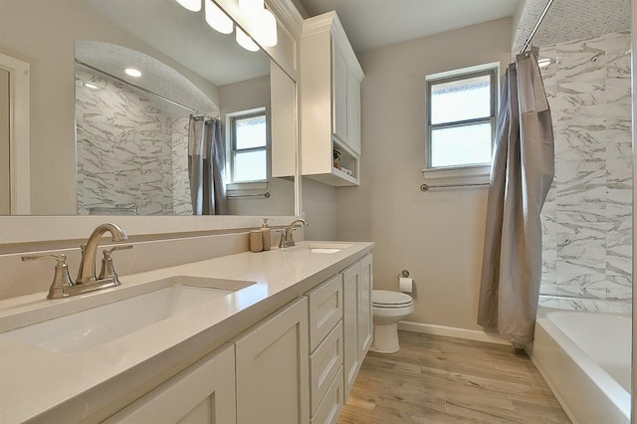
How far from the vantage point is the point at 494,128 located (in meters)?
2.31

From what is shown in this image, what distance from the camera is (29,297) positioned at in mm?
633

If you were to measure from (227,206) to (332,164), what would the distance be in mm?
877

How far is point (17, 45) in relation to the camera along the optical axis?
66 centimetres

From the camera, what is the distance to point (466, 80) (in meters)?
2.43

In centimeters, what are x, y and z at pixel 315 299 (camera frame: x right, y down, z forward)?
(-1, 30, 94)

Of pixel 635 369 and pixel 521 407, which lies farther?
pixel 521 407

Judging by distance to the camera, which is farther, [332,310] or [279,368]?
[332,310]

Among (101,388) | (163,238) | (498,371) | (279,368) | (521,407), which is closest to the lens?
(101,388)

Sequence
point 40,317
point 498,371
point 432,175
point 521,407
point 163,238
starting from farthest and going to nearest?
point 432,175 → point 498,371 → point 521,407 → point 163,238 → point 40,317

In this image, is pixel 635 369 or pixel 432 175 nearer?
pixel 635 369

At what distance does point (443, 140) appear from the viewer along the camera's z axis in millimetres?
2471

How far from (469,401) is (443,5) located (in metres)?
2.67

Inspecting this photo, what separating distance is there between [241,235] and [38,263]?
2.65 ft

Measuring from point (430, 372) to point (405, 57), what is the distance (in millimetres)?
2563

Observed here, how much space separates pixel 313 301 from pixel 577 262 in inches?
91.7

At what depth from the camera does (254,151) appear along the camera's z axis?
1.58m

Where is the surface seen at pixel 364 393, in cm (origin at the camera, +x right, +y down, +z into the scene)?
(27, 107, 163)

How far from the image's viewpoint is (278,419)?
72cm

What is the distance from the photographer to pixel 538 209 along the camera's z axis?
6.12ft

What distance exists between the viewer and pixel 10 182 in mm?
636

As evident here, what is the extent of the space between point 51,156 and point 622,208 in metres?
3.15

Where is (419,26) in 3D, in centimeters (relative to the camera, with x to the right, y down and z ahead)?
(84, -155, 230)
